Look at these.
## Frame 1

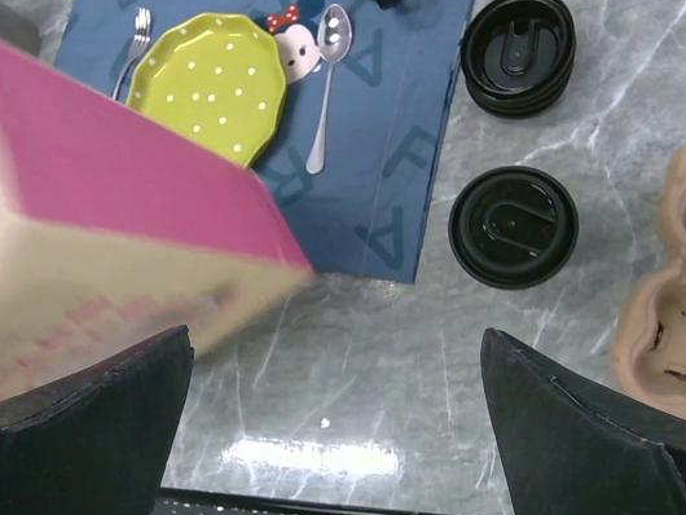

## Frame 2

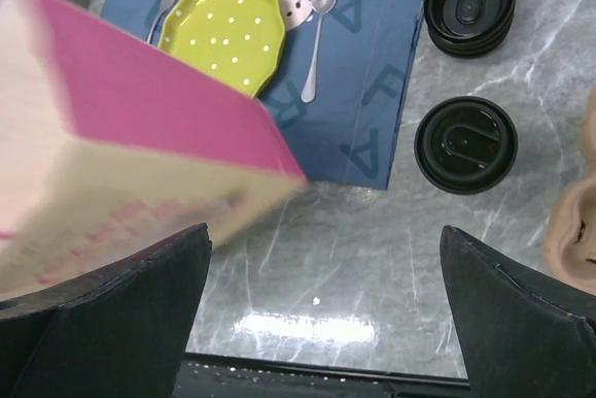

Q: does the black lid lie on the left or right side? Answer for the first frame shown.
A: right
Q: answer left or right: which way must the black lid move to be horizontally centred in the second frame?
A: left
